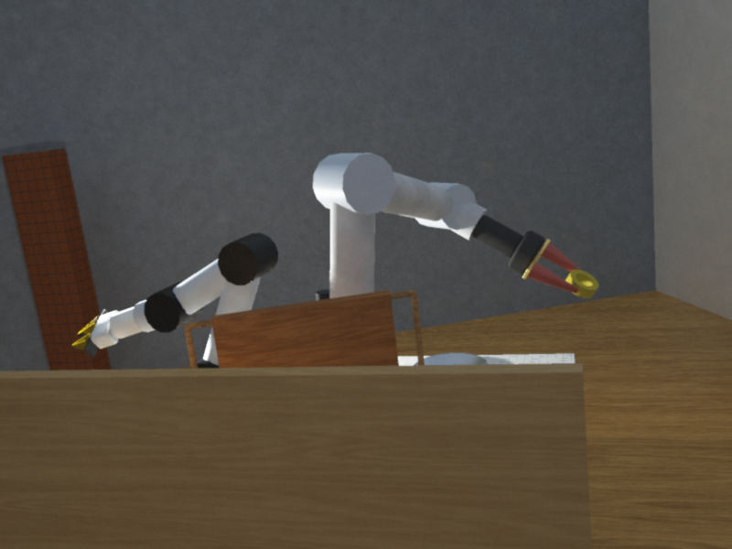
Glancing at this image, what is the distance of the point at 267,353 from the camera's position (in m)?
0.80

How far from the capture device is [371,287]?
3.170 feet

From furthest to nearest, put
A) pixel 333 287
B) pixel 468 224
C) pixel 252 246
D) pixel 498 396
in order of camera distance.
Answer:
1. pixel 468 224
2. pixel 252 246
3. pixel 333 287
4. pixel 498 396

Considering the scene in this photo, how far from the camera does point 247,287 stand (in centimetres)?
118.2

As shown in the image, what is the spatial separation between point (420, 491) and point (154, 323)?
0.75 metres

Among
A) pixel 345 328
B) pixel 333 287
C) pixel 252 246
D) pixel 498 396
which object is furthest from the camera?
pixel 252 246

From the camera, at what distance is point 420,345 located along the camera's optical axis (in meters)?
0.83

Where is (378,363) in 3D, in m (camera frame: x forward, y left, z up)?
(0.823, -0.014, -0.103)

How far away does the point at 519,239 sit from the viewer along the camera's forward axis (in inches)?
47.83

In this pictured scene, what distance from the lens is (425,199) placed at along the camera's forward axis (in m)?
1.11

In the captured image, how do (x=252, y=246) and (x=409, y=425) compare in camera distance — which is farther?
(x=252, y=246)

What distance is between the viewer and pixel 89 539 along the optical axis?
734 millimetres

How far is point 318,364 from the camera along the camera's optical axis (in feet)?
2.67

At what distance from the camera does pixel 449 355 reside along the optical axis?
1.71 meters

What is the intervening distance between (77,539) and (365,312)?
385mm

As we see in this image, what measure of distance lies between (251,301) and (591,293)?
22.49 inches

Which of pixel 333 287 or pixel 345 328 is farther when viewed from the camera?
pixel 333 287

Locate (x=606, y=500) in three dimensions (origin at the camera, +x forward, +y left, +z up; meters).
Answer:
(2.612, -0.882, -0.832)

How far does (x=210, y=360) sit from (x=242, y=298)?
0.13m

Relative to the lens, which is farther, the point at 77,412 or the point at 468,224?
the point at 468,224

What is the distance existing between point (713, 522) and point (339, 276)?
2.08m

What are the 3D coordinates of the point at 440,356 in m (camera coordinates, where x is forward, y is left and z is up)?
(1.711, -0.179, -0.197)

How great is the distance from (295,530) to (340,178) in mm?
437
